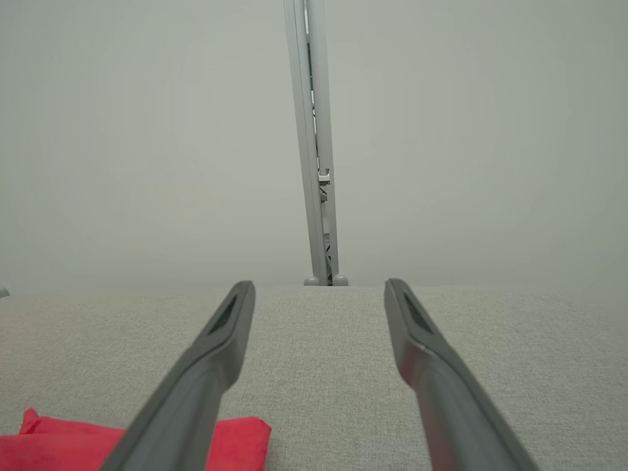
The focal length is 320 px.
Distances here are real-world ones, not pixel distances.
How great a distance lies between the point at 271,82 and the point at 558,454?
2.303 feet

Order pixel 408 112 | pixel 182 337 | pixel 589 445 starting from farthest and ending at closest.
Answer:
pixel 408 112
pixel 182 337
pixel 589 445

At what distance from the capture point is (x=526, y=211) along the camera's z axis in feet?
2.274

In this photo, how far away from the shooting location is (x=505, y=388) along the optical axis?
10.97 inches

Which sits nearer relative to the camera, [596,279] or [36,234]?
[596,279]

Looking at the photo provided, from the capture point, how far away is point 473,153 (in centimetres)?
67.0

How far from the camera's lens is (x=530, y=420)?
248 mm

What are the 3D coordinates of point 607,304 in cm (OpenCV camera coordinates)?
(69.7, 16.3, 73.3)

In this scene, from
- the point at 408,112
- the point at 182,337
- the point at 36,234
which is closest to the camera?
the point at 182,337

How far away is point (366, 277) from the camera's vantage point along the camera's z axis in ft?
2.594

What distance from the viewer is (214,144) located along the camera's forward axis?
2.370 feet

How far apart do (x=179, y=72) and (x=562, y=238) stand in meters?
0.889

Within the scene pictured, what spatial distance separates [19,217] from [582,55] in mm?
1319

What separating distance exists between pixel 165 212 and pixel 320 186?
0.383 metres

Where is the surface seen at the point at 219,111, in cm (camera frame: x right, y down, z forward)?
(-19.8, -25.9, 69.8)

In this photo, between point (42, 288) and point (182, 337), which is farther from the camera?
point (42, 288)

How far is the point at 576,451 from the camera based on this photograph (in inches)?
8.72

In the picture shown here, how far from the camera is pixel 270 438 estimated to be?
0.245m

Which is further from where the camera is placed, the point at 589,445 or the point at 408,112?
the point at 408,112

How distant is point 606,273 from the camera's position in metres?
0.713

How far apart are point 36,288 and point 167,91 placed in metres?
0.713

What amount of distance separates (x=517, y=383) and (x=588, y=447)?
69 millimetres

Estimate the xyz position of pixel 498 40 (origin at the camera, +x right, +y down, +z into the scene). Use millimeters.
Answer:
(336, -353, 601)
